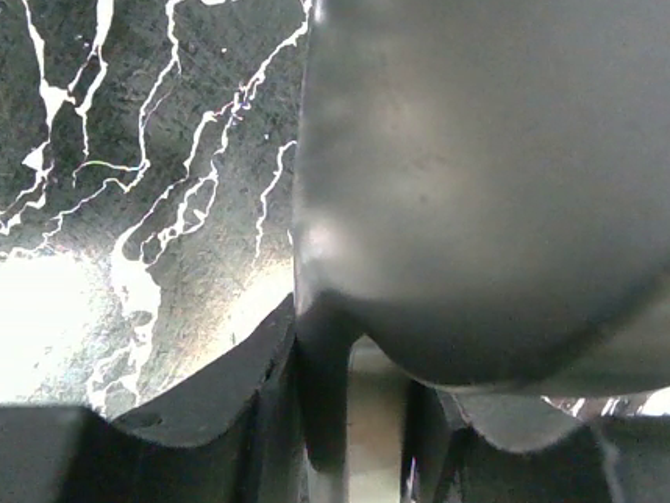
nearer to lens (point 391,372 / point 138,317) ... point 391,372
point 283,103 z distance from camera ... 24 centimetres
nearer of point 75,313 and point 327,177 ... point 327,177
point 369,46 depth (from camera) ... 8 centimetres
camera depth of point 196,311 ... 24 centimetres
